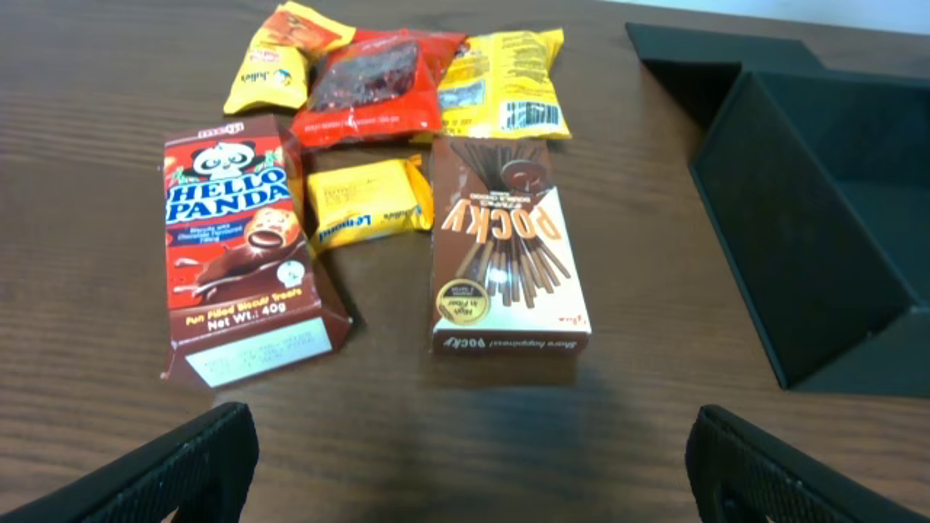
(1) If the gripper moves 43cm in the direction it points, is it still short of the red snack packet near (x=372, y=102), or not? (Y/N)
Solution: N
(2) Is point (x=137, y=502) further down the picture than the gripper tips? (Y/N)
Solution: Y
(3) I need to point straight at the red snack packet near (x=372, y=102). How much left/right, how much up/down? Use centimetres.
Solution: Left: 6.3cm / up: 3.0cm
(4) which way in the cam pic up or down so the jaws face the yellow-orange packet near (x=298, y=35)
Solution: Up
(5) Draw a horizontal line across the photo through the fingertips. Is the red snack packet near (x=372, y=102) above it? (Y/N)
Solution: Y
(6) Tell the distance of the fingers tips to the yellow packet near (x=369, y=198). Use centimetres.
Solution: ~19.1cm
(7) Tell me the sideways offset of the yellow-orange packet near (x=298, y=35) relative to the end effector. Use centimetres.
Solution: Left: 13.2cm
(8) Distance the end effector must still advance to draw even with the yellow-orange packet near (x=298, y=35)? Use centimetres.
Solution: ~33.3cm
